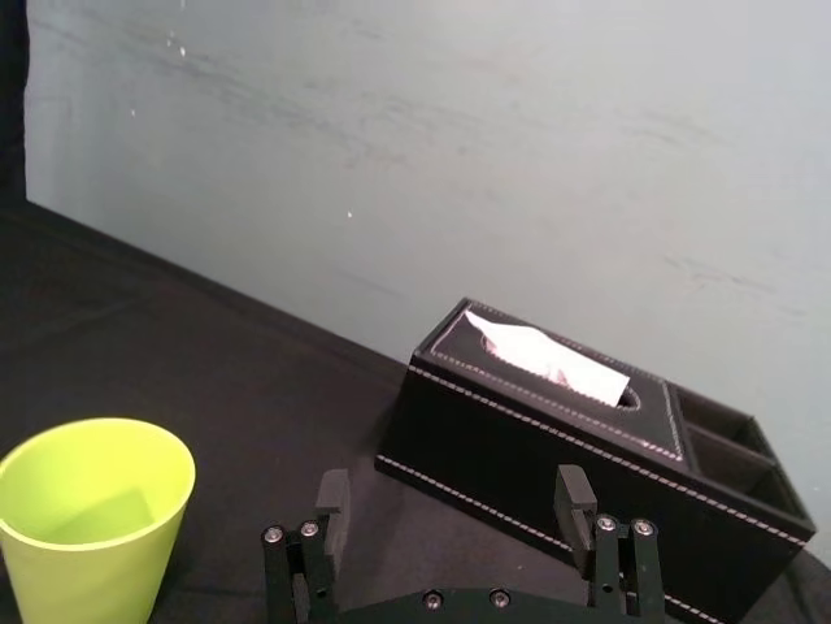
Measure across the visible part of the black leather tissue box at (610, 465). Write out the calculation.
Physical size ≈ 23.5 cm
Endpoints: (409, 366), (794, 556)
Size in pixels = √((794 − 409)² + (556 − 366)²) = 429 px
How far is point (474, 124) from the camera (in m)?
0.650
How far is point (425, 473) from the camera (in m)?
0.340
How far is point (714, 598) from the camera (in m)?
0.298
